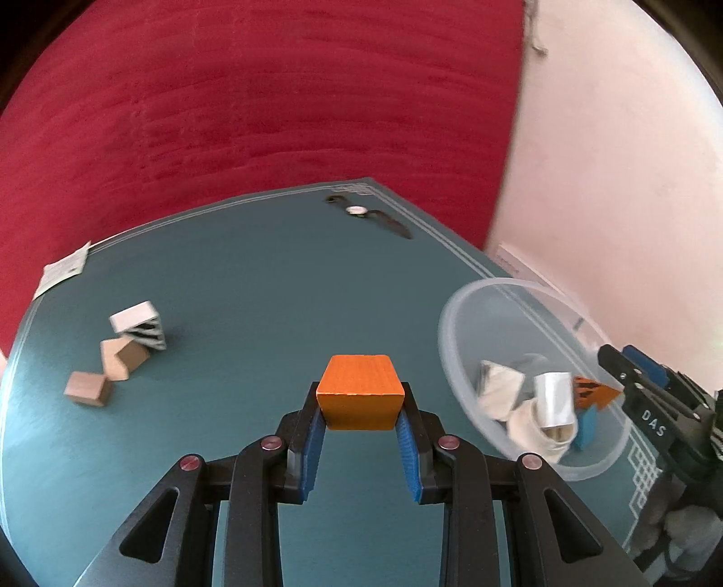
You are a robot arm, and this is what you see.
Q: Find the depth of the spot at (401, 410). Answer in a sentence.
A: Along the camera's viewing axis, the spot at (401, 410) is 10.1 centimeters out.
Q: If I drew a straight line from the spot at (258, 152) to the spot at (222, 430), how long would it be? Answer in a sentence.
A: In the real scene, the spot at (258, 152) and the spot at (222, 430) are separated by 49.7 centimeters, point to point.
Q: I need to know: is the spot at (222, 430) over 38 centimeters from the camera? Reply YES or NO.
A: NO
